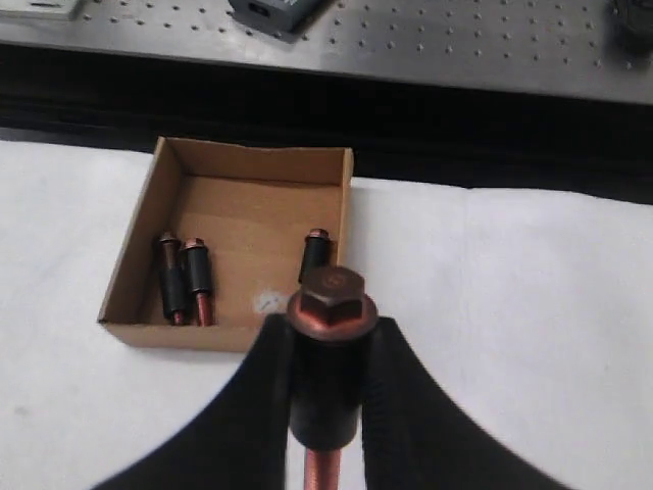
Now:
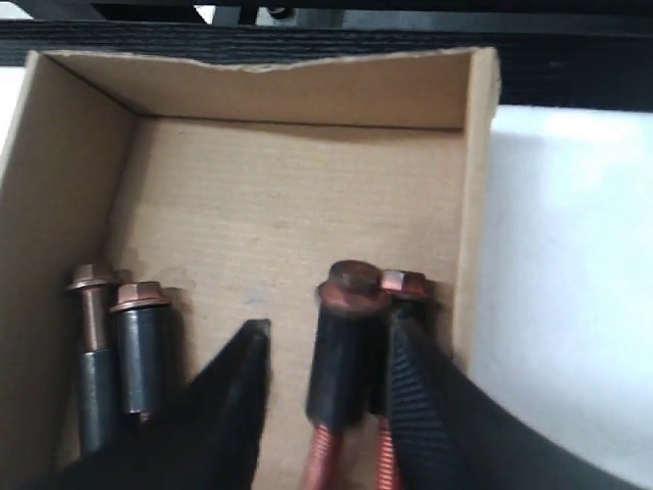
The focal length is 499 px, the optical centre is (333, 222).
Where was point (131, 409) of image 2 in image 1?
[193, 289]
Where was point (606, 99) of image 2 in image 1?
[393, 177]
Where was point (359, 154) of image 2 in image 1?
[295, 193]
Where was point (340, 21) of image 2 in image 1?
[284, 140]
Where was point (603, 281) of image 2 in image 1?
[392, 239]
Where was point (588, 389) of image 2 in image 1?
[387, 276]
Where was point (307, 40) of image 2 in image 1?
[269, 146]
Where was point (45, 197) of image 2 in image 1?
[155, 197]
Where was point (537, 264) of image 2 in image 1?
[368, 234]
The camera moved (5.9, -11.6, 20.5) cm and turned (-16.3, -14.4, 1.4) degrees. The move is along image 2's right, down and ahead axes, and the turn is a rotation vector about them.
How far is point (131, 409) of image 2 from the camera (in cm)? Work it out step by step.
Match in image 1: (193, 289)
Lens distortion: small
Without the rotation = (193, 289) rotated by (16.3, 14.4, -1.4) degrees = (322, 147)
Parallax in y = 147 - 409 = -262 px
Pixels from centre = 147 - 222 = -75 px
Depth = (focal length × move down - pixels from centre × move ahead) / parallax = (499 × (-11.6) - (-75) × 20.5) / (-262) = (-5788.4 - (-1537.5)) / (-262) = -4250.9 / (-262) = 16.2 cm
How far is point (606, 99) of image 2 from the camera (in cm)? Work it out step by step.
Match in image 1: (393, 177)
Lens distortion: small
Without the rotation = (393, 177) rotated by (16.3, 14.4, -1.4) degrees = (535, 13)
Parallax in y = 13 - 99 = -86 px
Pixels from centre = 13 - 222 = -209 px
Depth = (focal length × move down - pixels from centre × move ahead) / parallax = (499 × (-11.6) - (-209) × 20.5) / (-86) = (-5788.4 - (-4284.5)) / (-86) = -1503.9 / (-86) = 17.5 cm
